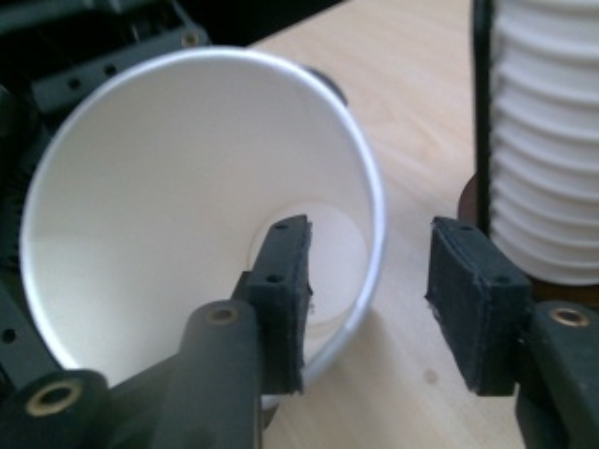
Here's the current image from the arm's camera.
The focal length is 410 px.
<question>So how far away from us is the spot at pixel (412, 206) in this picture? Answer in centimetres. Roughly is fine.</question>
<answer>Around 24 centimetres.</answer>
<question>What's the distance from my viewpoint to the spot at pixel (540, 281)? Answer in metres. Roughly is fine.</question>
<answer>Around 0.18 metres.</answer>
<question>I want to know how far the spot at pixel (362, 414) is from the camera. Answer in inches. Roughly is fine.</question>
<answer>Around 7 inches.</answer>
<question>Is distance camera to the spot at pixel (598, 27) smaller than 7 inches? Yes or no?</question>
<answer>Yes.</answer>
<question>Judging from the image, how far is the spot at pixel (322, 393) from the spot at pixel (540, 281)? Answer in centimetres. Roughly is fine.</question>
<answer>Around 11 centimetres.</answer>
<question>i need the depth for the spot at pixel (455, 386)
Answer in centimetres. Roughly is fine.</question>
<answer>Around 17 centimetres.</answer>
